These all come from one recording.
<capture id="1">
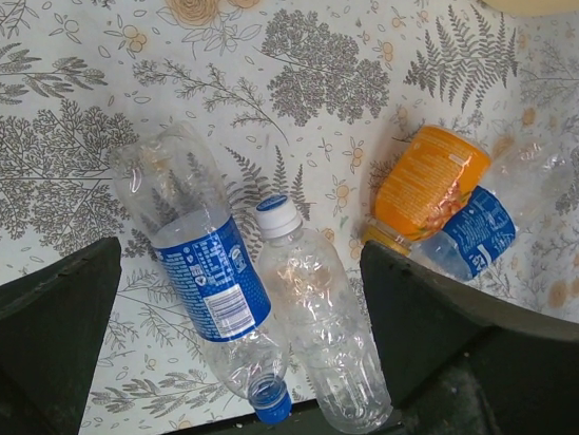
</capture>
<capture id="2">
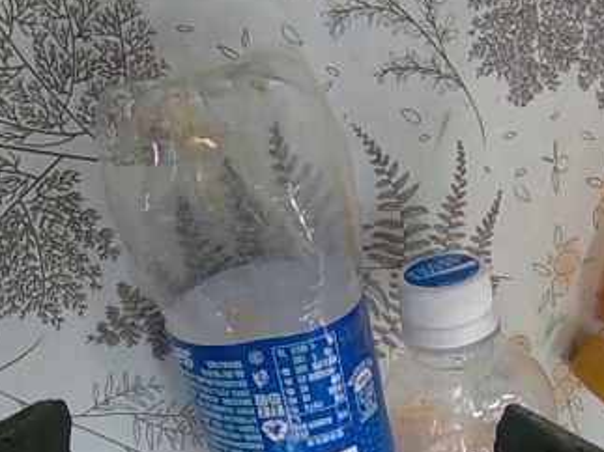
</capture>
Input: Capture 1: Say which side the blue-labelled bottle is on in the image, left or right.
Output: left
